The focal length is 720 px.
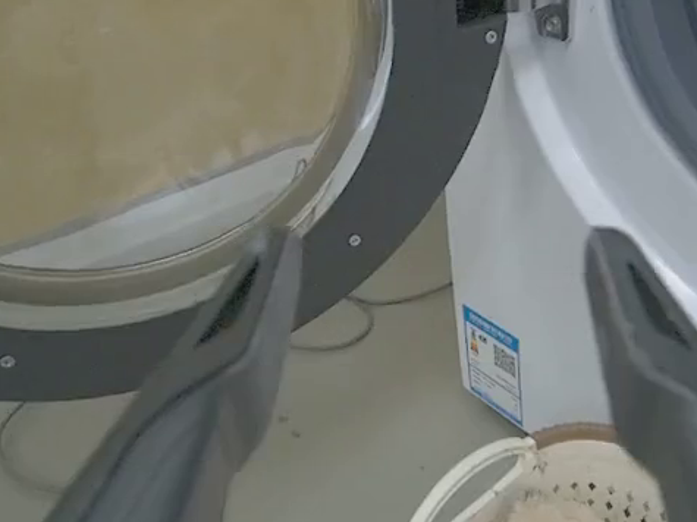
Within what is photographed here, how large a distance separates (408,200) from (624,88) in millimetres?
151

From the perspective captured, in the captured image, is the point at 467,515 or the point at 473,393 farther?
the point at 473,393

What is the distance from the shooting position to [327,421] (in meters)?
0.769

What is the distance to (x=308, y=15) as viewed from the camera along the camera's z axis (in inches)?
14.04

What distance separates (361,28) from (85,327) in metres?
0.227

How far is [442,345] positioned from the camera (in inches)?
32.83

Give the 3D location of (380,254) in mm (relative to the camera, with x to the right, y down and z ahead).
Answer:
(21, -5, 463)

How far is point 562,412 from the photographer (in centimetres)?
60.0

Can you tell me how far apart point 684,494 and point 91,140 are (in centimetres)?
34.2

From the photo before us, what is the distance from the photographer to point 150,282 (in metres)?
0.410

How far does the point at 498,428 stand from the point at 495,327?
0.142 meters

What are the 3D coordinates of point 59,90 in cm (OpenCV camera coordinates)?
(-13.4, -8.1, 34.6)

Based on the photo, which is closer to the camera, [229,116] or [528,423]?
[229,116]

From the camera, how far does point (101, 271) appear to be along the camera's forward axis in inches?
15.70

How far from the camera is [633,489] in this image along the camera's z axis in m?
0.508

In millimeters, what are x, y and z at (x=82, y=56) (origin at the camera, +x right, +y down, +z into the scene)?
(-122, -95, 341)

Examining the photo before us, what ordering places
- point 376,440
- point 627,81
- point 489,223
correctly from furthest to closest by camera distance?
point 376,440, point 489,223, point 627,81

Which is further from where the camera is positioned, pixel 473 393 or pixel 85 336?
pixel 473 393

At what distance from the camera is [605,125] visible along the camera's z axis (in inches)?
17.58

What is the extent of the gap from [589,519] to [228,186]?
1.077ft

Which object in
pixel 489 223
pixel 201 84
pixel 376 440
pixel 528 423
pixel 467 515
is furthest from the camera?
pixel 376 440

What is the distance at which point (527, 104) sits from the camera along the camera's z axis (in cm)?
47.2

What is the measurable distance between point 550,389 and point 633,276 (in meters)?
0.535
